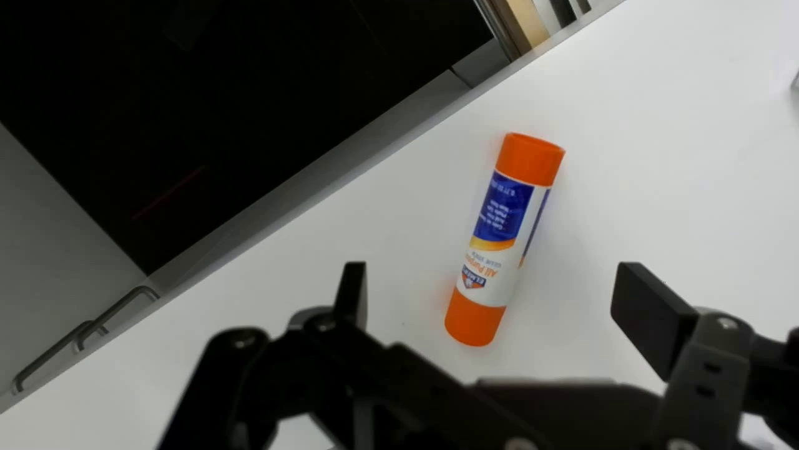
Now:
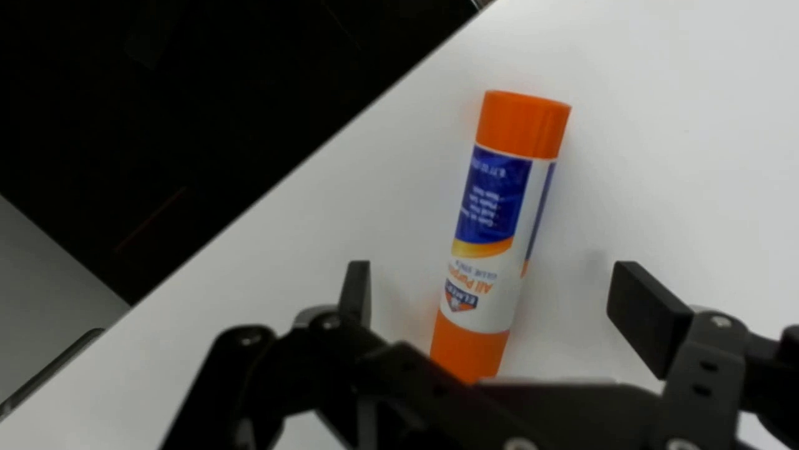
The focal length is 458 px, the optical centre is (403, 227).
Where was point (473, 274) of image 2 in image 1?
[484, 262]
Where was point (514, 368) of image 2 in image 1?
[509, 333]
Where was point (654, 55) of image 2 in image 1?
[629, 117]
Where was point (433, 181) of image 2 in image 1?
[460, 192]
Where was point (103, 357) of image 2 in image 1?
[193, 302]
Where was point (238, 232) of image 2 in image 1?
[310, 216]
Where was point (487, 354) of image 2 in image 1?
[488, 321]
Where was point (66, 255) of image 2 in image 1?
[88, 220]
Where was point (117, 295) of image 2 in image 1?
[133, 263]
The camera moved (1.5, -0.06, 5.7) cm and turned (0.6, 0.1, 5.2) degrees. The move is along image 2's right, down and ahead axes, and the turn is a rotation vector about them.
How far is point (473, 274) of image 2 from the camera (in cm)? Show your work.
Match in image 1: (484, 262)
Lens distortion: small
With the camera's turn undone = (484, 262) rotated by (-0.6, -0.1, -5.2) degrees = (486, 259)
Parallax in y = 259 − 274 = -15 px
Pixels from centre = 259 − 227 = 32 px
Depth = (focal length × move down − pixels from centre × move ahead) / parallax = (458 × (-0.06) − 32 × 5.7) / (-15) = (-27.48 − 182.4) / (-15) = -209.88 / (-15) = 14.0 cm
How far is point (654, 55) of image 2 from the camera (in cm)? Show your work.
Match in image 1: (629, 117)
Lens distortion: small
With the camera's turn undone = (629, 117) rotated by (-0.6, -0.1, -5.2) degrees = (617, 102)
Parallax in y = 102 − 55 = 47 px
Pixels from centre = 102 − 227 = -125 px
Depth = (focal length × move down − pixels from centre × move ahead) / parallax = (458 × (-0.06) − (-125) × 5.7) / 47 = (-27.48 − (-712.5)) / 47 = 685.02 / 47 = 14.6 cm
